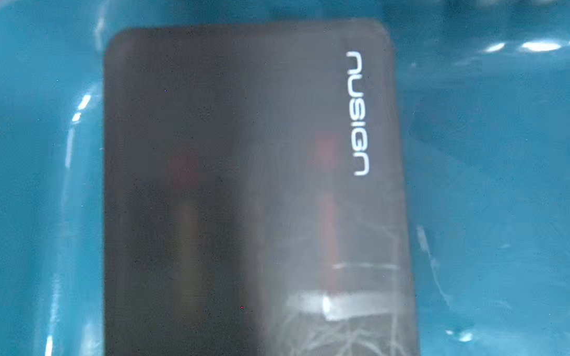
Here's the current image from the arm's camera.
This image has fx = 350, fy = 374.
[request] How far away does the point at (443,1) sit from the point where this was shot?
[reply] around 13.7 centimetres
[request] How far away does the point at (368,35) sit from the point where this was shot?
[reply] around 8.5 centimetres
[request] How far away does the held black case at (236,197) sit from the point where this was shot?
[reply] around 7.6 centimetres
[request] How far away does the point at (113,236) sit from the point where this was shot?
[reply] around 7.2 centimetres
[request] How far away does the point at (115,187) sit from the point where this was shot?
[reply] around 7.3 centimetres
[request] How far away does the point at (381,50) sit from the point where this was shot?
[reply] around 8.5 centimetres
